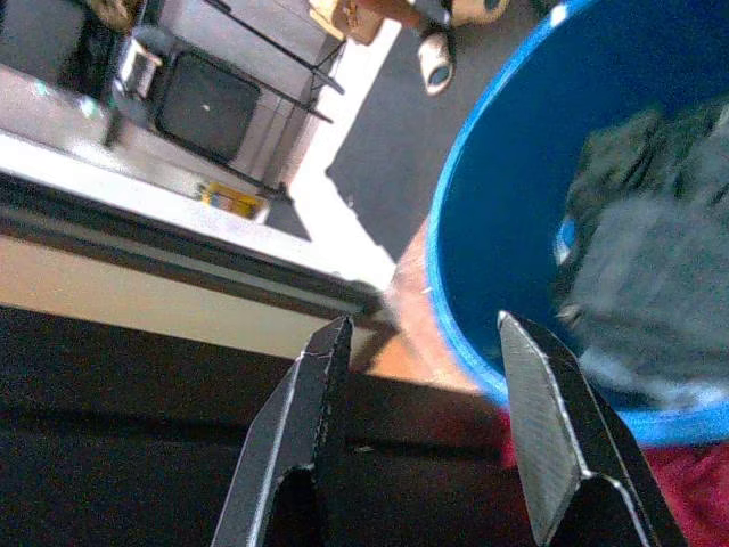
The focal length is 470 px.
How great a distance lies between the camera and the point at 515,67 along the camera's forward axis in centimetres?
37.1

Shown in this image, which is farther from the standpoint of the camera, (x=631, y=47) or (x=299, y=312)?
(x=299, y=312)

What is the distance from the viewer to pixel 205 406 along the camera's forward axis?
1.104 feet

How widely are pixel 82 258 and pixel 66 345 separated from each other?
670 mm

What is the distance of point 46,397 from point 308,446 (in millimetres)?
288

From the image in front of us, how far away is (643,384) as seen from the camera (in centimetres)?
32.8

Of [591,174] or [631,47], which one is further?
[591,174]

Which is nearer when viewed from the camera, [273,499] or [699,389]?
[273,499]

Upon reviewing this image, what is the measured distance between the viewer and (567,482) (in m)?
0.07

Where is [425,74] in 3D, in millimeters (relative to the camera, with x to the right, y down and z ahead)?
(154, -561, 1323)

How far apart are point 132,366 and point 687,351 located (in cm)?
37.5

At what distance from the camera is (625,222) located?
0.36 meters

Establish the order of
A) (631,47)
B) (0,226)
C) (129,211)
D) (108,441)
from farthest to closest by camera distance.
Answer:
(129,211)
(0,226)
(631,47)
(108,441)

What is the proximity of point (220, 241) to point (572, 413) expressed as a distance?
1.10 meters

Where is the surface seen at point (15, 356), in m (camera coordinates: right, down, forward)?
(-0.229, 0.054, 0.300)

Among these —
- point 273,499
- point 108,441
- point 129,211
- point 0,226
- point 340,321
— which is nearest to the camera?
point 273,499

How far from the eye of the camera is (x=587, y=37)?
1.150 ft

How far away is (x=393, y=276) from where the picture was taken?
1276 millimetres

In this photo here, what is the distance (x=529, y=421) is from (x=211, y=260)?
3.460 feet

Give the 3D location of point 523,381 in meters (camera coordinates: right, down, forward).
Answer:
(0.030, 0.022, 0.093)

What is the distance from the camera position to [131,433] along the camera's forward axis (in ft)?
0.93

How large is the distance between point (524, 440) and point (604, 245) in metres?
0.32

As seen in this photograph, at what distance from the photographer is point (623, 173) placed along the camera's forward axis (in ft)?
1.28
